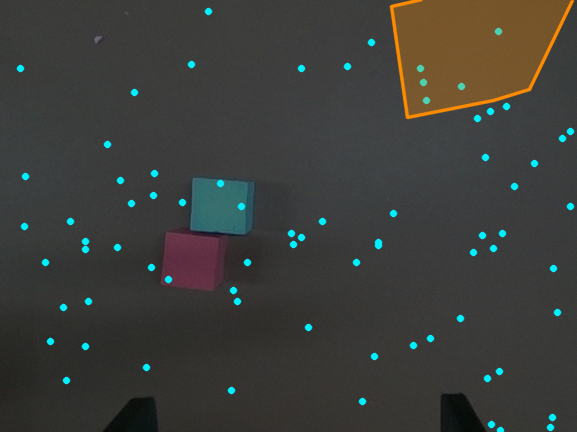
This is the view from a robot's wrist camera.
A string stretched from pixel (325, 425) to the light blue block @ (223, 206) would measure 308 millimeters.
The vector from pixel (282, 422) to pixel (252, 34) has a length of 480 millimeters.
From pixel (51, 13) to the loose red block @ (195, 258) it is 340 millimeters.
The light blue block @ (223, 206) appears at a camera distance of 538 millimeters.
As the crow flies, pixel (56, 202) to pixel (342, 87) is 373 millimeters.
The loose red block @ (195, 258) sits 543 millimeters from the camera.
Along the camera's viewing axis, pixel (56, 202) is 611 millimeters out.
